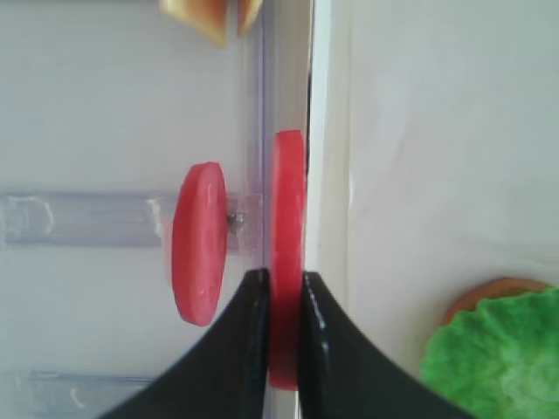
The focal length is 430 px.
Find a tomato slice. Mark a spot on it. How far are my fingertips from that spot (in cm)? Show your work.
Where the fingertips would meet: pixel (284, 289), depth ≈ 12.1 cm
Tomato slice: pixel (286, 218), depth ≈ 10.3 cm
Forward = object depth - fingertip depth = 10.3 - 12.1 = -1.8 cm
Right of the fingertips ≈ 0.0 cm
Down from the fingertips ≈ -2.1 cm
Distance = sqrt(forward^2 + right^2 + down^2) = sqrt((-1.8)^2 + 0.0^2 + (-2.1)^2) = 2.8 cm
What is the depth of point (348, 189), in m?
0.252
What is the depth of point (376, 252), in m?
0.260
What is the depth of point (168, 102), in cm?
24.6
